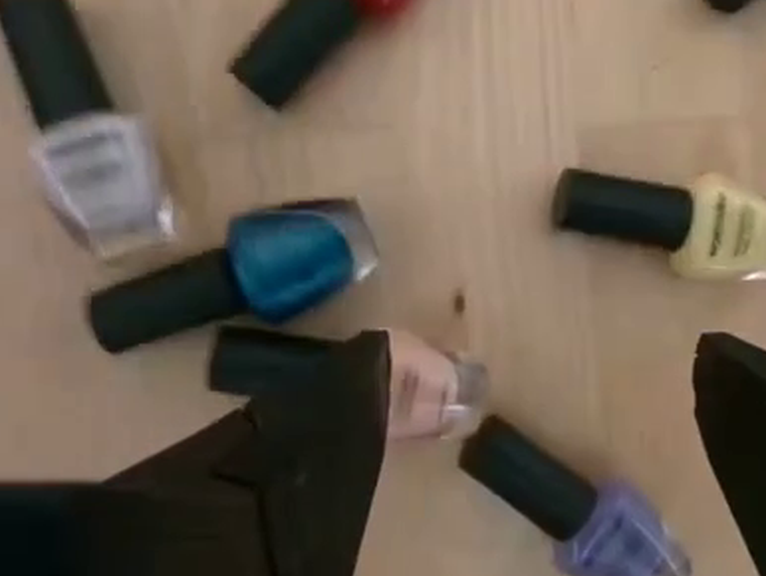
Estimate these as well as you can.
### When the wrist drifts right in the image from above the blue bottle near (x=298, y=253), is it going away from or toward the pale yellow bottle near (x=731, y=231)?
toward

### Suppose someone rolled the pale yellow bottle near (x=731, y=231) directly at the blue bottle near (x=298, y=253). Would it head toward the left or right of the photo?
left

